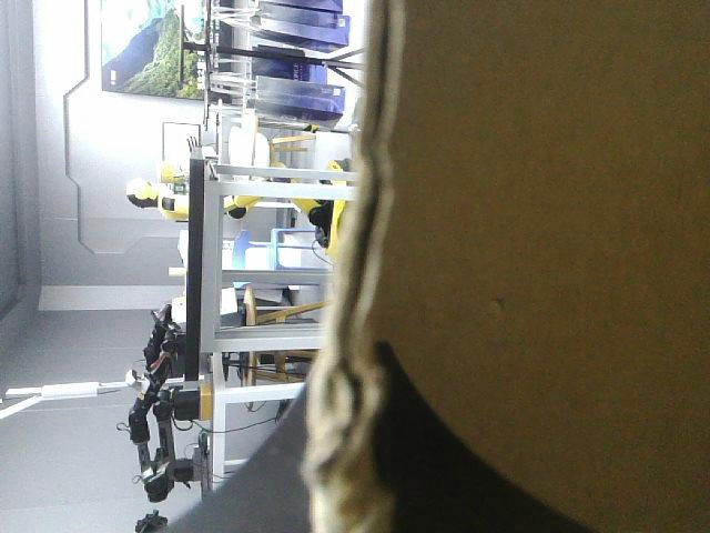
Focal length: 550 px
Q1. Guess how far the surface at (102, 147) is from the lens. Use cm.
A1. ~583.3 centimetres

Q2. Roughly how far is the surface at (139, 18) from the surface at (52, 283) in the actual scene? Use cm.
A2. ~293.8 centimetres

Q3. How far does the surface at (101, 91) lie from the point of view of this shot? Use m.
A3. ~5.778 metres

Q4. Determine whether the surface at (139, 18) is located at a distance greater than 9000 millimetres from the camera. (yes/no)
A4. no

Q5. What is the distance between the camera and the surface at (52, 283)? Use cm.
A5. ~586.5 centimetres

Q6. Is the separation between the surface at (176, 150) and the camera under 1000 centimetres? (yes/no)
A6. yes

